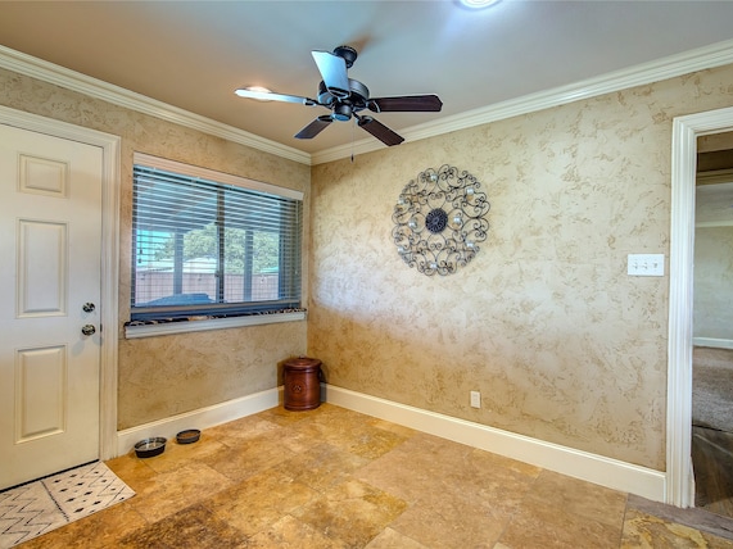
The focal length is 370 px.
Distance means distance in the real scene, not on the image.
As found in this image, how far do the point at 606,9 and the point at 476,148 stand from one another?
1.19 m

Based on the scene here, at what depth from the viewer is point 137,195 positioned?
2.76 metres

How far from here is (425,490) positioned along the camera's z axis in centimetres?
219

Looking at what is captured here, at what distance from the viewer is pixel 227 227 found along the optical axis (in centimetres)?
328

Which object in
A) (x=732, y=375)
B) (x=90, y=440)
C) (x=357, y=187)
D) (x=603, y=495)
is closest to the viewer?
(x=603, y=495)

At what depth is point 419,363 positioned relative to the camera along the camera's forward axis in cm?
309

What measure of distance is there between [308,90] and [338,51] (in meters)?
0.57

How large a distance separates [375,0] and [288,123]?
5.11ft

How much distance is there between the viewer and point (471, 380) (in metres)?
2.79

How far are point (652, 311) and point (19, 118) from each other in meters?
3.85

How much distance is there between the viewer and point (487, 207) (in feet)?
8.90

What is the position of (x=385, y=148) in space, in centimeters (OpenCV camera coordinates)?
(18, -112, 330)

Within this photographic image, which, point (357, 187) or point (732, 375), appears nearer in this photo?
point (357, 187)

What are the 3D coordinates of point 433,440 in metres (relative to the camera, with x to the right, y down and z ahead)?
(0.53, 1.29, 2.87)

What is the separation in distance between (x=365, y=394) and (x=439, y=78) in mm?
2638

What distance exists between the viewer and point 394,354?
10.6ft

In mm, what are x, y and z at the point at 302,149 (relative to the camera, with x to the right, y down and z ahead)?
(-625, -1236, 3701)

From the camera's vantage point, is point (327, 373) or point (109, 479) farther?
point (327, 373)

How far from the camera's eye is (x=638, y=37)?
5.97 feet

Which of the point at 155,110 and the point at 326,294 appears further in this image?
the point at 326,294

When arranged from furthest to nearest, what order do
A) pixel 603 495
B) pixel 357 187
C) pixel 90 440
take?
1. pixel 357 187
2. pixel 90 440
3. pixel 603 495

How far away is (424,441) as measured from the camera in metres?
2.85

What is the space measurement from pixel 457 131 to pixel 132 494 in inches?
126
